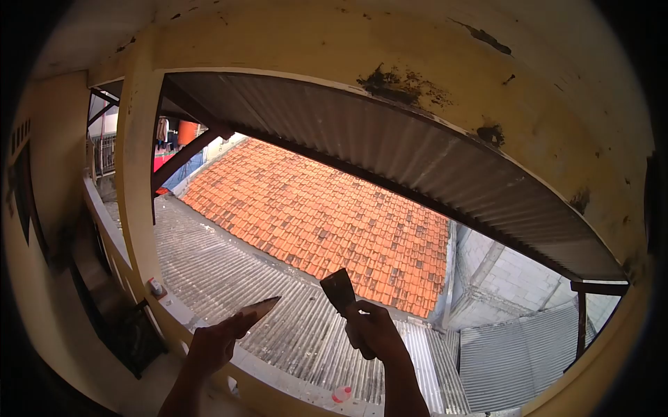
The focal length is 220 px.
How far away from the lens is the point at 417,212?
5.185 meters

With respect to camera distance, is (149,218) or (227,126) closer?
(149,218)

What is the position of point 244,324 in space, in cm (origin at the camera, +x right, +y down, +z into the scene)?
(-16.7, 22.2, 33.6)

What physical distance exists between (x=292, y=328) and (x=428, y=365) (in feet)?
6.470

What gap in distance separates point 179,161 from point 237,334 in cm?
115.9

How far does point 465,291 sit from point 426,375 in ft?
7.069

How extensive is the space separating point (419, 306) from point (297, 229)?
2789 mm

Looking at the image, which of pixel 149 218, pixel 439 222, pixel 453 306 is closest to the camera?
pixel 149 218

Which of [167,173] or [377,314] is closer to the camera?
[377,314]

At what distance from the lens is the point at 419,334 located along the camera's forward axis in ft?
9.374

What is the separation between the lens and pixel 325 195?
514.3cm

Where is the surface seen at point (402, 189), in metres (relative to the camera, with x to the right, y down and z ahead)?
(0.438, -0.108, 1.298)

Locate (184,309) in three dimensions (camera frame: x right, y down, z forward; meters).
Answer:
(-0.946, 0.658, 1.015)

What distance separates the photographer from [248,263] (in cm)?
328.7

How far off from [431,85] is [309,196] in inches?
183.05

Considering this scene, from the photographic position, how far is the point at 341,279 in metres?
0.384

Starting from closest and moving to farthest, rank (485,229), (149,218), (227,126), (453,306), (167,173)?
(149,218)
(167,173)
(485,229)
(227,126)
(453,306)

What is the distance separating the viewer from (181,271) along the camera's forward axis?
2286mm

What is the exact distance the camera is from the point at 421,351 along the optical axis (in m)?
2.445

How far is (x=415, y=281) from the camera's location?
3866 millimetres

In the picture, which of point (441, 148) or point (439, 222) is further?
point (439, 222)

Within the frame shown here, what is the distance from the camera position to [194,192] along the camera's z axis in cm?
437.7

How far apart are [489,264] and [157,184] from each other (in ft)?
14.990
